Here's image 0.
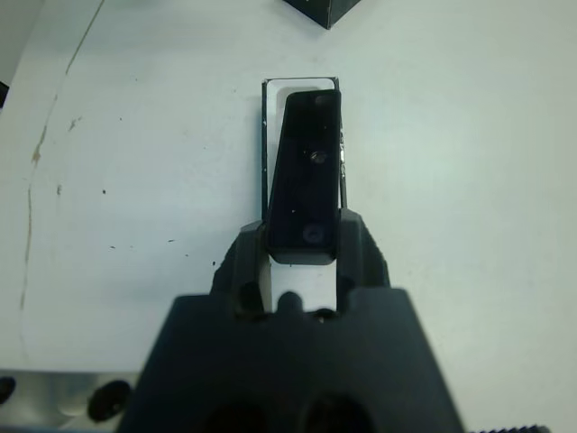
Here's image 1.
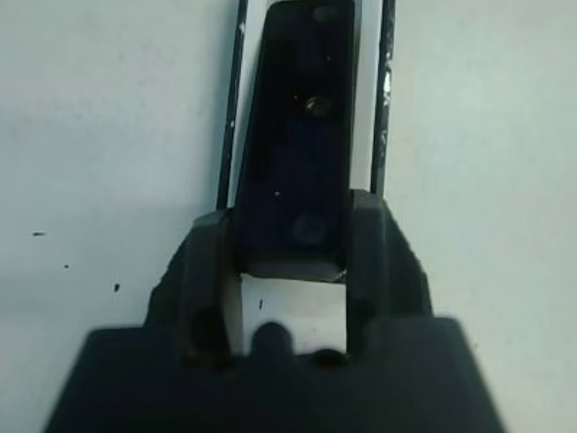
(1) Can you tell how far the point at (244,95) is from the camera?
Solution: Somewhere near 12.9 centimetres.
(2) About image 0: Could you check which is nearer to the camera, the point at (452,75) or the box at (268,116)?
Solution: The box at (268,116), it seems.
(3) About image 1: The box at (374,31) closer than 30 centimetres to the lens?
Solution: yes
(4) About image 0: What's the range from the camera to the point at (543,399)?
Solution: Somewhere near 15.6 centimetres.
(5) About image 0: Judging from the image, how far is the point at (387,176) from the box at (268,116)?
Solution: Straight line: 8.9 centimetres.
